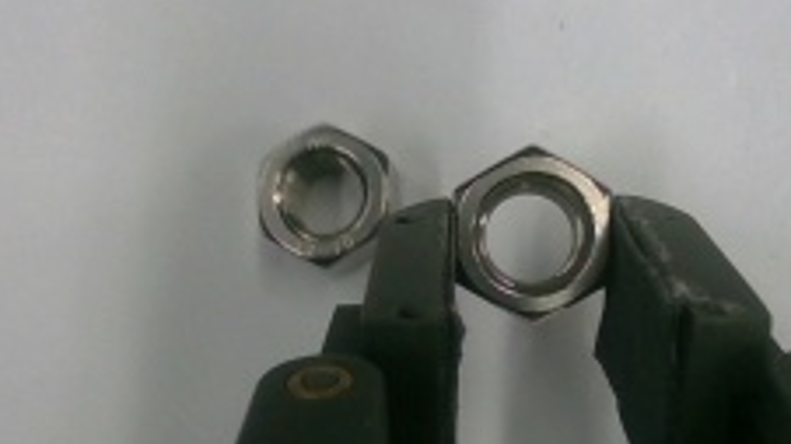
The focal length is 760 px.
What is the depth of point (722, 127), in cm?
12.9
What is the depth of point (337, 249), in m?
0.117
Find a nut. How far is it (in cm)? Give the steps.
Position in the image: (533, 173)
Edges: (533, 148), (533, 316)
Size in pixels = 316 - 148 = 168 px
Physical size ≈ 2.5 cm
Depth = focal length × physical size / size in pixels = 760 × 2.5 / 168 = 11.3 cm
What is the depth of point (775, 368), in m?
0.074
